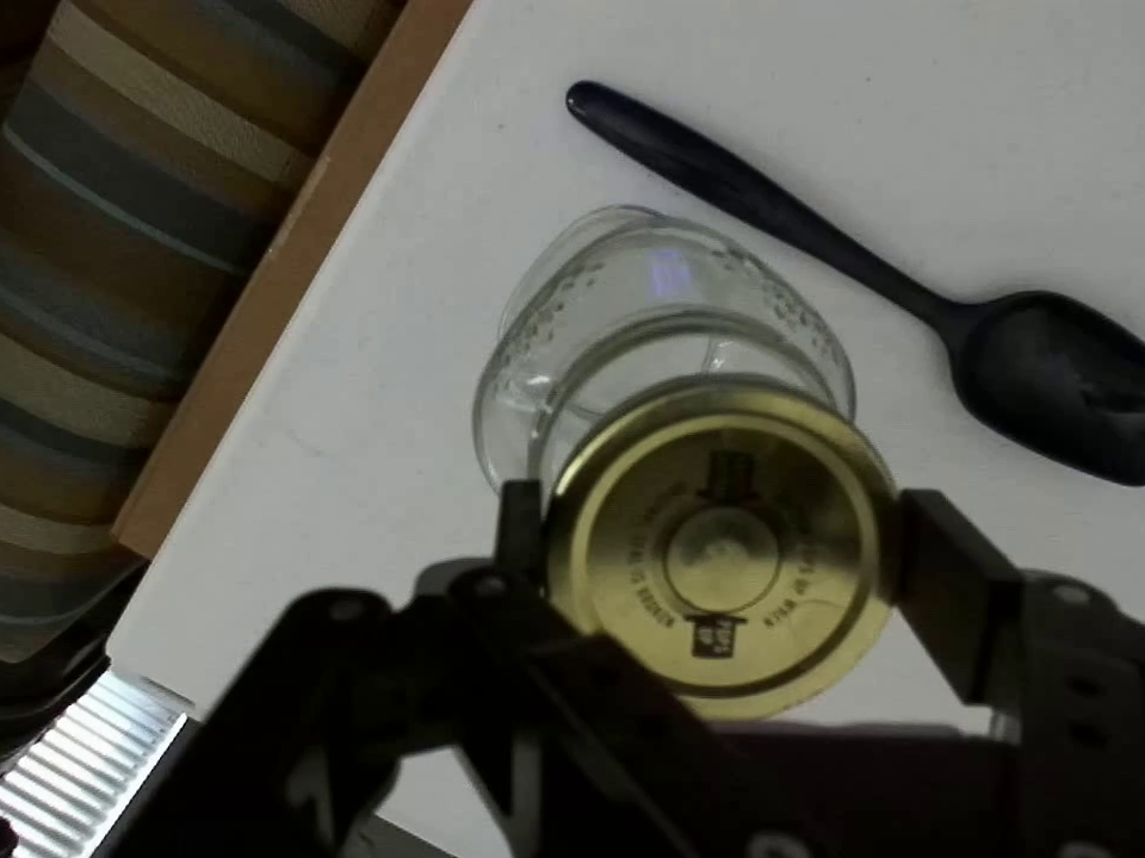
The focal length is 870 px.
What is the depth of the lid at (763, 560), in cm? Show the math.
Real span ≈ 6.2 cm
Opposite edges: (590, 437), (873, 639)
Span in pixels = √((873 − 590)² + (639 − 437)²) = 348 px
Distance = focal length × real span / span in pixels = 870 × 6.2 / 348 = 15.5 cm
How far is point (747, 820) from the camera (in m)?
0.072
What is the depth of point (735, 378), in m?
0.151
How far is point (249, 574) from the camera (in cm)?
36.2
